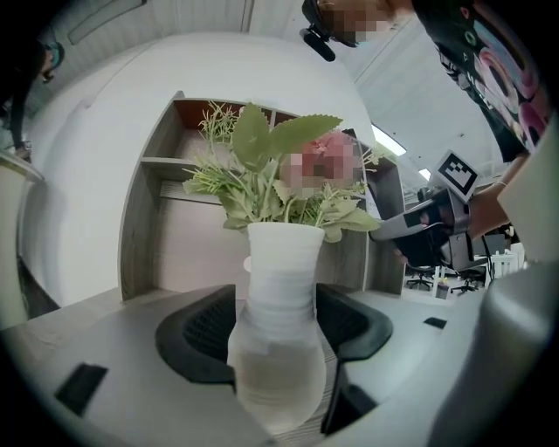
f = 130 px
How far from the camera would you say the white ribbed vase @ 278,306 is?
Approximately 0.066 metres.
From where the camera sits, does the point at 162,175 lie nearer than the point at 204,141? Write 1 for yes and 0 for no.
1
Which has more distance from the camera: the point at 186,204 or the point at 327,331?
The point at 186,204.
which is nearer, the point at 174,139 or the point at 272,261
The point at 272,261.
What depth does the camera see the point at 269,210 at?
Approximately 0.095 metres.
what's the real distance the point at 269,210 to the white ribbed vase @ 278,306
Approximately 0.062 metres.
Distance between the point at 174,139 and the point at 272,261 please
Approximately 0.474 metres.
